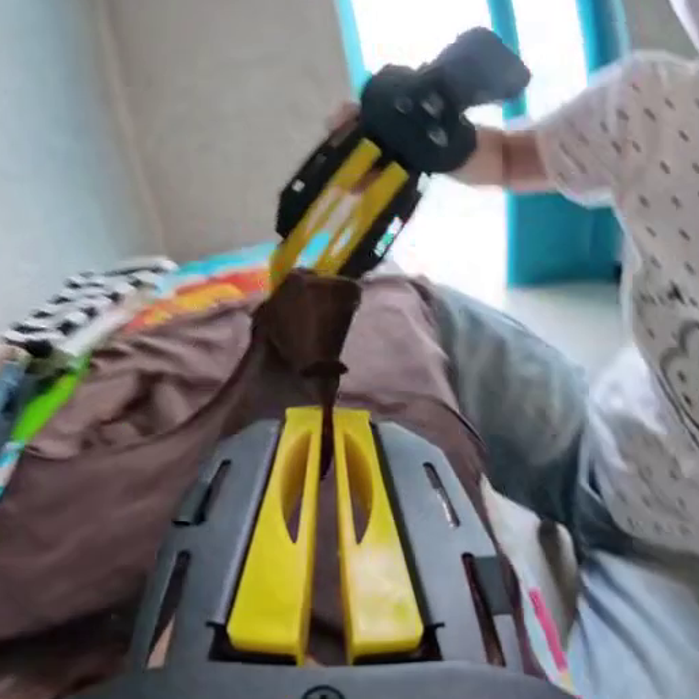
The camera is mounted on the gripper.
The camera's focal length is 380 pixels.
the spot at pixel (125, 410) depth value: 0.527 metres
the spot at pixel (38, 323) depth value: 0.835 metres
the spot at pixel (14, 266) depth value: 1.056 metres
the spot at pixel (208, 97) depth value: 1.953 metres
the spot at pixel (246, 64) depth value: 1.905 metres
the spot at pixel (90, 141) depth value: 1.590 metres
